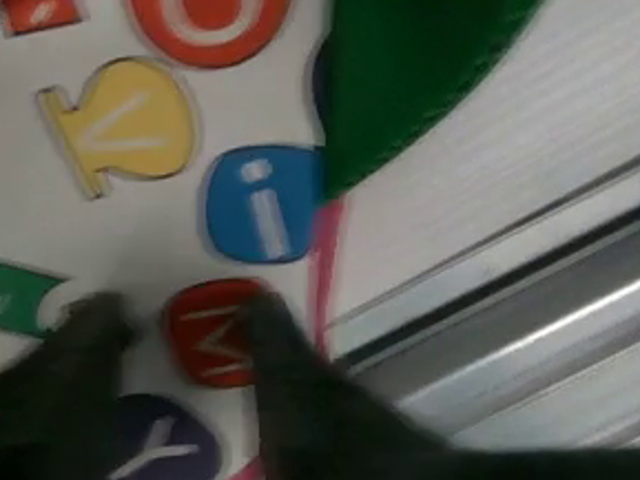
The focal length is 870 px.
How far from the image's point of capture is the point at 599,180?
0.664 feet

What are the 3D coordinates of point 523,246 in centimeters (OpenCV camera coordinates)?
(4.6, 0.1, 20.5)

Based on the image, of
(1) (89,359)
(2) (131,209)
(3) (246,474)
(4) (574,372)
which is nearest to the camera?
(1) (89,359)

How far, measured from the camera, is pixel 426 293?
0.667ft

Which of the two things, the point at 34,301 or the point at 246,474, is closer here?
the point at 34,301

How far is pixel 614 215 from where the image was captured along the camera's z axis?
0.208 m

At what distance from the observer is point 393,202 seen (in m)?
0.191

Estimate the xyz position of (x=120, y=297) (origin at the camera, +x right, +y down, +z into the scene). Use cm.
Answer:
(-3.3, 1.0, 14.3)

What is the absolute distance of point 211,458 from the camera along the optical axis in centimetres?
16.0

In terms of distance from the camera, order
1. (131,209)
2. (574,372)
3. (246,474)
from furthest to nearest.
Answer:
(574,372) > (246,474) > (131,209)

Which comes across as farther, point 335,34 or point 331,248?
point 331,248

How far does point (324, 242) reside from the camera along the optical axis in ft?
0.487

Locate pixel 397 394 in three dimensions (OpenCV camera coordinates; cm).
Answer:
(1.0, 2.1, 12.2)

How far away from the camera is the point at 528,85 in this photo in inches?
7.37

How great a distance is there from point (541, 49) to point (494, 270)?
0.052m

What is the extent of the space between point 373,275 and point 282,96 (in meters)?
0.072

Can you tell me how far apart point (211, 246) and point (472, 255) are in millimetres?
80

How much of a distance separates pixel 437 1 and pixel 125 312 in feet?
0.231

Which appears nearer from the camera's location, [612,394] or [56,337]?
[56,337]

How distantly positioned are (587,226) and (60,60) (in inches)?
5.17

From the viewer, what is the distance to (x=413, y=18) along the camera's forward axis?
119 millimetres

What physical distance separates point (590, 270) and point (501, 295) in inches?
0.87

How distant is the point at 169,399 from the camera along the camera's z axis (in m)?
0.153
